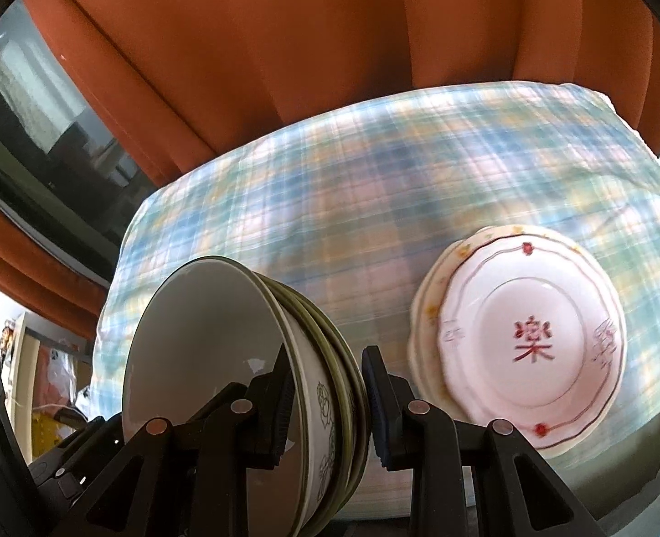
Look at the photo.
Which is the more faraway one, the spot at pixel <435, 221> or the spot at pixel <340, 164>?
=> The spot at pixel <340, 164>.
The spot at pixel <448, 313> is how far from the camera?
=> ~7.7 inches.
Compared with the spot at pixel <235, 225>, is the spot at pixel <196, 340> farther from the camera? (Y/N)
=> N.
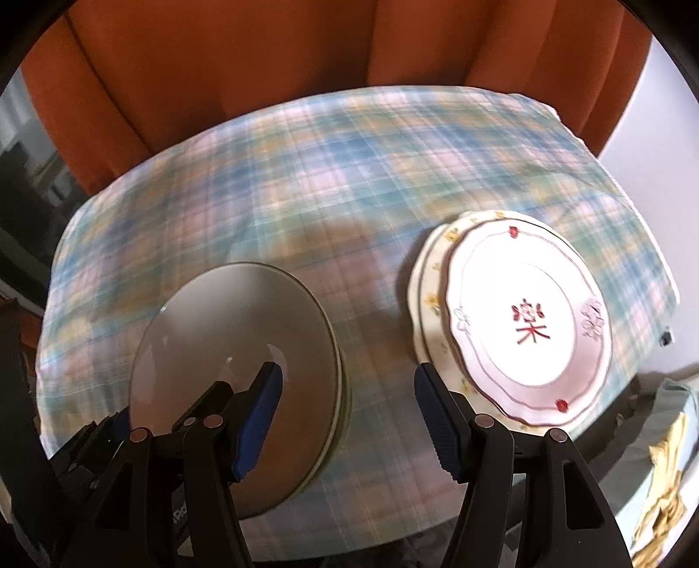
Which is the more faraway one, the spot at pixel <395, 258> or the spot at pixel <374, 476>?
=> The spot at pixel <395, 258>.
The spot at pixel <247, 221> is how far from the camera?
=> ~10.6 inches.
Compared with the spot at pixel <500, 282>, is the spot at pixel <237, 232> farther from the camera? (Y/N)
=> Y.
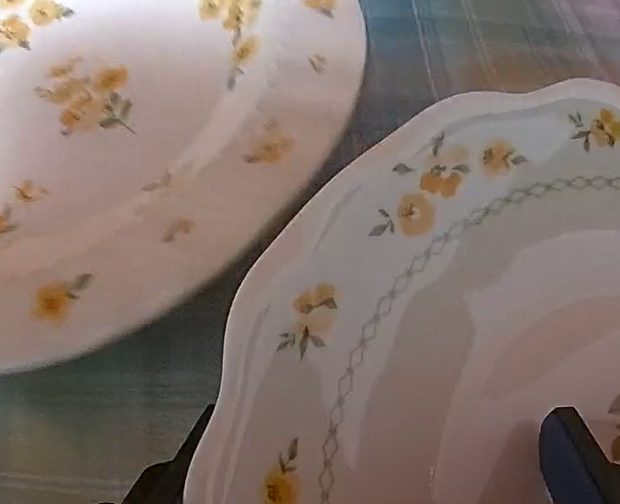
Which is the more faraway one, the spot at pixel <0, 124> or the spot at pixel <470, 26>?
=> The spot at pixel <470, 26>.
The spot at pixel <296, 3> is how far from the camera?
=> ~6.1 inches.
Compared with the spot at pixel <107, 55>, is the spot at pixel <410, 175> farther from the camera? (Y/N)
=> N.
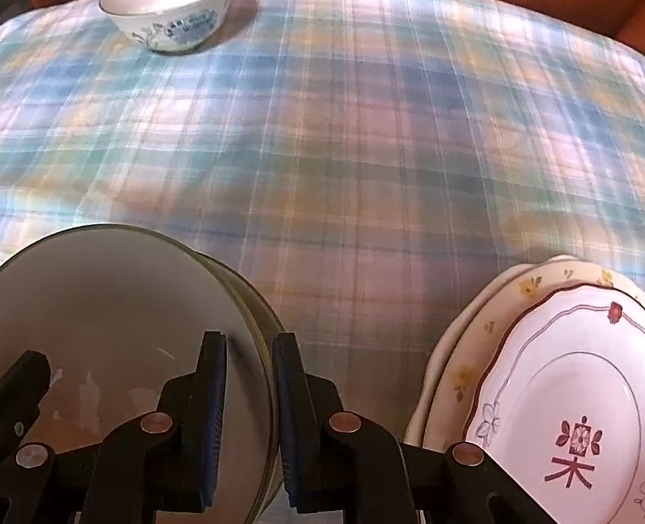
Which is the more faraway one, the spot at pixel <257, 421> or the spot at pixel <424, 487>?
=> The spot at pixel <257, 421>.
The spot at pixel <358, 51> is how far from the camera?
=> ~12.9 inches.
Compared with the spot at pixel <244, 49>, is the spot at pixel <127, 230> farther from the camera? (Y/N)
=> N.
